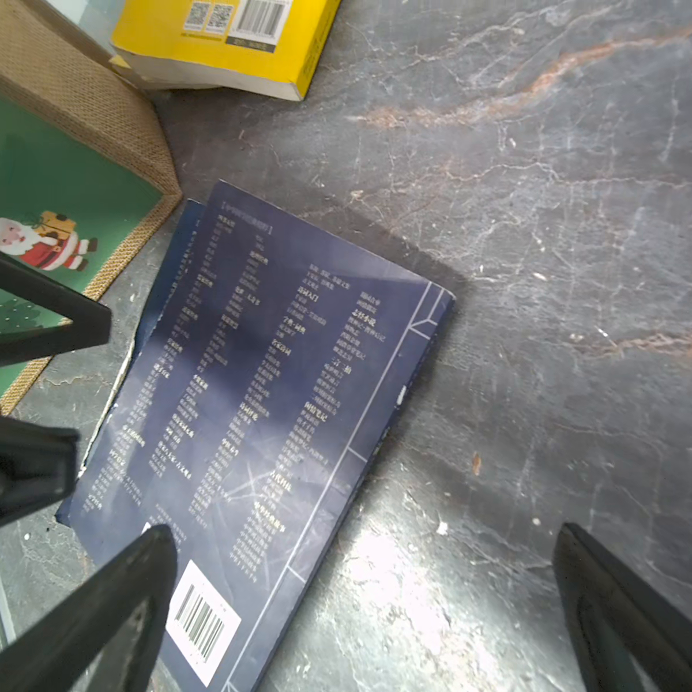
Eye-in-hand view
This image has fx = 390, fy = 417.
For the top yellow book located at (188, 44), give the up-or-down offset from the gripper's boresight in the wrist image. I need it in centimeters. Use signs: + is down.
-13.0
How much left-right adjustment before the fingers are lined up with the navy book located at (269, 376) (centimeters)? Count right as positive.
-4.3
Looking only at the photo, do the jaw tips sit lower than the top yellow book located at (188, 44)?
yes
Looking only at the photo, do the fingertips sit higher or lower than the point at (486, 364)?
lower
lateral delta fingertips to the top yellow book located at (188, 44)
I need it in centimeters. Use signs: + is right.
-11.0
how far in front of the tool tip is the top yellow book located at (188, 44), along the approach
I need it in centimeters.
22.0
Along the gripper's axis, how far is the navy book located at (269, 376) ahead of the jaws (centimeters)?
8.0
